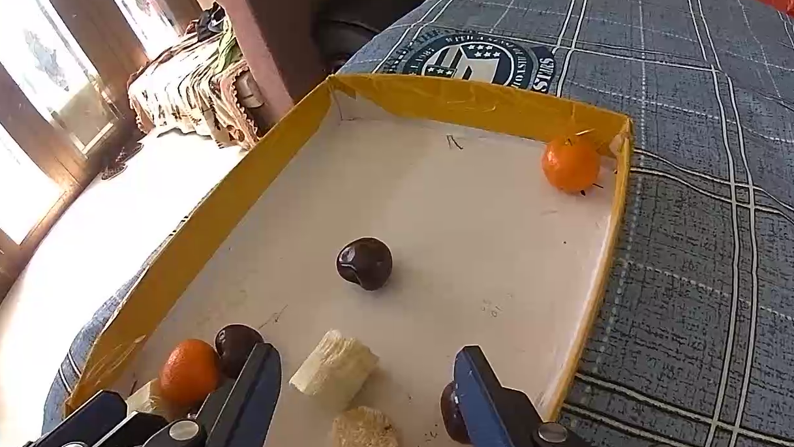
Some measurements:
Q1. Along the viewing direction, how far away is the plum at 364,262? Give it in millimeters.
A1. roughly 208 millimeters

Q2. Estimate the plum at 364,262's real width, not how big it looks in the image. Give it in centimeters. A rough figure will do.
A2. roughly 3 centimeters

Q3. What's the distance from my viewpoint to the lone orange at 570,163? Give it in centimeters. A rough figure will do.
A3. roughly 20 centimeters

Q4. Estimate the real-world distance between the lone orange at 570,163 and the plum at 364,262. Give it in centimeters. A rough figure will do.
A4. roughly 13 centimeters

